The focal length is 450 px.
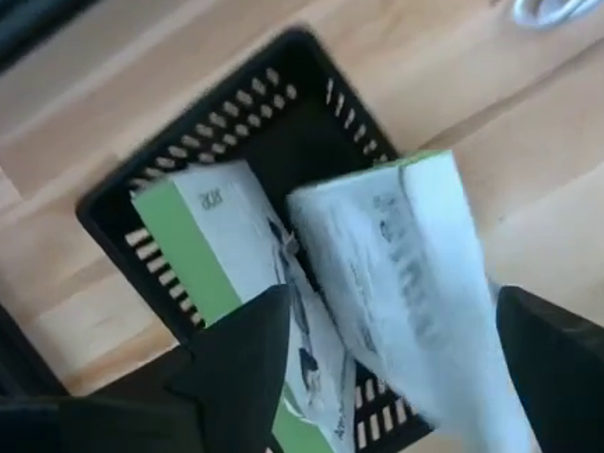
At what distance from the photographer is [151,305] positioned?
18.6cm

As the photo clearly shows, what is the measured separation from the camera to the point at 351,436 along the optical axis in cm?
16.2

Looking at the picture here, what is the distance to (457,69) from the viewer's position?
0.650 feet

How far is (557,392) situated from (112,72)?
0.225 metres

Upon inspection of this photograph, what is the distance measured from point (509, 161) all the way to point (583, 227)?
0.049m

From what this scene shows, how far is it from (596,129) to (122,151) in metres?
0.225

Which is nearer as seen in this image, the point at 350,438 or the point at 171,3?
the point at 350,438

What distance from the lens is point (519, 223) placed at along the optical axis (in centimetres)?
20.6

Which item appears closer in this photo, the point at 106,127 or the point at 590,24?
the point at 590,24

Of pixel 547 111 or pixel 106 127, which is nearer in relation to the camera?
pixel 547 111

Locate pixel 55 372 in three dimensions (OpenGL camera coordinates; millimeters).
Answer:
(-133, -80, -262)

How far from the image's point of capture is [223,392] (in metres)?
0.066

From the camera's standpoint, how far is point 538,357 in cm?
8.1

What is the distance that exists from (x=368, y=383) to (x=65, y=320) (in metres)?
0.166

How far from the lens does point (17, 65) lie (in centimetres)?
23.1

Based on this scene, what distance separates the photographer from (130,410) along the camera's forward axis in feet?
0.148

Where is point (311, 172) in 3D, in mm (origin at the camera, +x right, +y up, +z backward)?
(5, 25, -216)

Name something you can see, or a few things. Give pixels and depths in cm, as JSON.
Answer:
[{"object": "small black slotted basket", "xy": [298, 136], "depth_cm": 21.3}]
